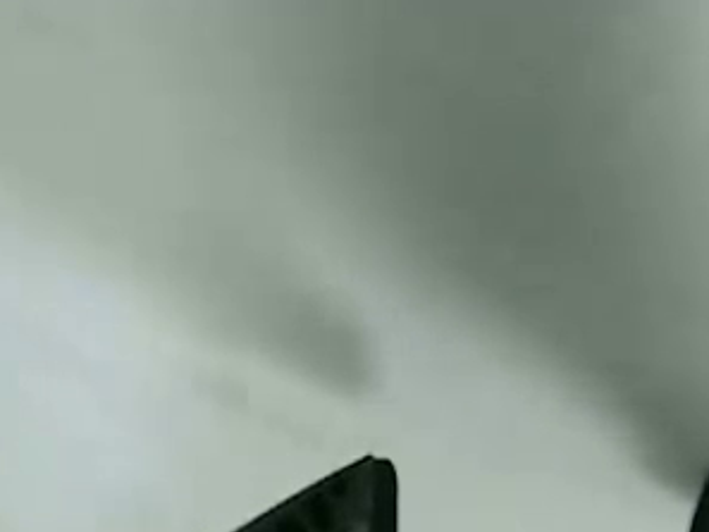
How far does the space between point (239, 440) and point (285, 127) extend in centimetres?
6.1

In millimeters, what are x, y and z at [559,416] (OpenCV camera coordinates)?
(23, 17, 122)

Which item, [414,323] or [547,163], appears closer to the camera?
[547,163]

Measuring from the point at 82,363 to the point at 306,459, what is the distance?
0.034 m

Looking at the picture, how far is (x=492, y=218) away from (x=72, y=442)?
0.096m

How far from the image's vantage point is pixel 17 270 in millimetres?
143

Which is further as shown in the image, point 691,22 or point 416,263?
point 416,263

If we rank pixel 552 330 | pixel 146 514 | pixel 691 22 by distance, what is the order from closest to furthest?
pixel 691 22 < pixel 552 330 < pixel 146 514

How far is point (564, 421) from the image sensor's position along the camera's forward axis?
122 millimetres

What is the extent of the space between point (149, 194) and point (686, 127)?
60mm

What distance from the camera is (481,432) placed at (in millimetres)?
130

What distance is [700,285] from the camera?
0.100 m

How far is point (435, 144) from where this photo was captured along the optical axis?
0.330ft

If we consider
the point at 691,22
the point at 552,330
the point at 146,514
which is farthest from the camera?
the point at 146,514

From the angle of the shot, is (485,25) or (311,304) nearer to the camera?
(485,25)

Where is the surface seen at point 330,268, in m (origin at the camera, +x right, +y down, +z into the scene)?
(-0.003, 0.000, 0.119)

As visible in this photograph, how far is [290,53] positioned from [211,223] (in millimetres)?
28

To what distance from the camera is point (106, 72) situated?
0.363 feet

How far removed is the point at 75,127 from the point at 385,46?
0.040 meters

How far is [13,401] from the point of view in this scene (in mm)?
170

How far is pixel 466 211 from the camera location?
0.345 feet

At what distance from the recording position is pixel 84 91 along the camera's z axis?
114 mm

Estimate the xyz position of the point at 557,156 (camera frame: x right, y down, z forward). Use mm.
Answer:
(18, -10, 96)
